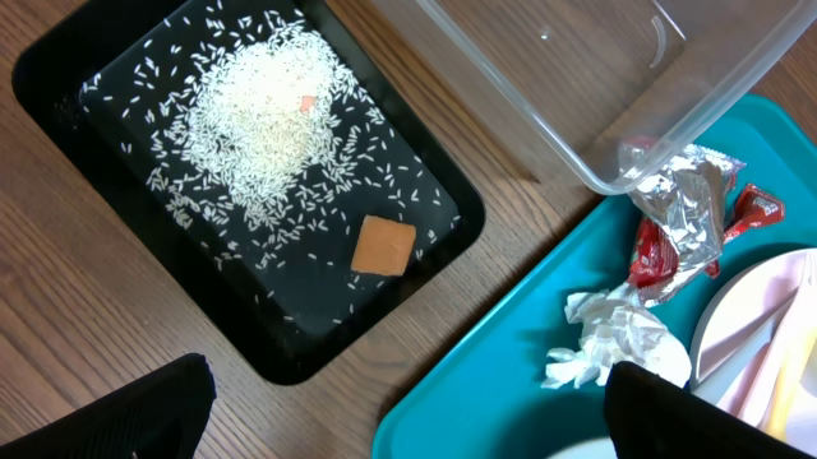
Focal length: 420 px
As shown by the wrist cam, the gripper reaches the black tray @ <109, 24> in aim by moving up.
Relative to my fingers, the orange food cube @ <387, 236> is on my left.
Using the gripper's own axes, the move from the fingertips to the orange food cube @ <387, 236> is 1 in to the left, 2 in down and 7 in forward.
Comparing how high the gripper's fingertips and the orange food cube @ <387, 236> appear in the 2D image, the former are lower.
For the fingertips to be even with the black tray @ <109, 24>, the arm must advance 9 in.
